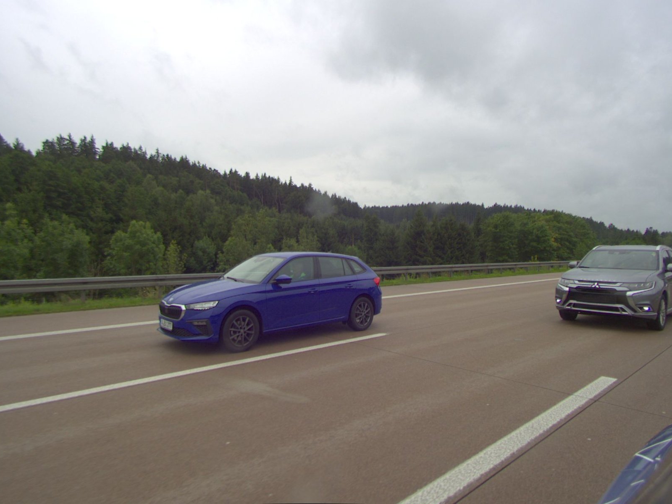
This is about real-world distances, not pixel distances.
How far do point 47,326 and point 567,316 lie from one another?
10.8 metres

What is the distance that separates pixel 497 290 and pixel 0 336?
589 inches

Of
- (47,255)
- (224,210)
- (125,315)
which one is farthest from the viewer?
(224,210)

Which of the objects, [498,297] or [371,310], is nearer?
[371,310]

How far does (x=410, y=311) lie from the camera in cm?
1031

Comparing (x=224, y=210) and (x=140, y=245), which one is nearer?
(x=140, y=245)

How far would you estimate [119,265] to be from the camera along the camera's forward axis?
34376 mm

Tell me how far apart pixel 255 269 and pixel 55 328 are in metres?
3.85

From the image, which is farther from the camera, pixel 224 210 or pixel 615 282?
pixel 224 210

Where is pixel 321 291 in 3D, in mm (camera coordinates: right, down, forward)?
(-265, 660, 7261)

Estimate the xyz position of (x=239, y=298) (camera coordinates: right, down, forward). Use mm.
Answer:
(-1505, 694, 6410)

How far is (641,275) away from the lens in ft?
27.3

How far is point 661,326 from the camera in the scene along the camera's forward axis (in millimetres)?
8496

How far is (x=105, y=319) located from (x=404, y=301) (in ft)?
25.4

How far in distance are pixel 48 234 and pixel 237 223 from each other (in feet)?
51.8

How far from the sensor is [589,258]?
1019 cm

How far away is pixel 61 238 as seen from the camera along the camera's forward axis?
31214 millimetres

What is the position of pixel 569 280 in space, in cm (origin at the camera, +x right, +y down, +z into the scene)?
(493, 59, 912)

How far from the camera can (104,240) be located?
154 ft

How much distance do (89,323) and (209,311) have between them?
10.9ft

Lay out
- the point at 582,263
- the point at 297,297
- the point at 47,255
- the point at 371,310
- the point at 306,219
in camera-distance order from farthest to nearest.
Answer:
the point at 306,219, the point at 47,255, the point at 582,263, the point at 371,310, the point at 297,297

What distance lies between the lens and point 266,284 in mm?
6658

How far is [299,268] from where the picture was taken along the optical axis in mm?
7074
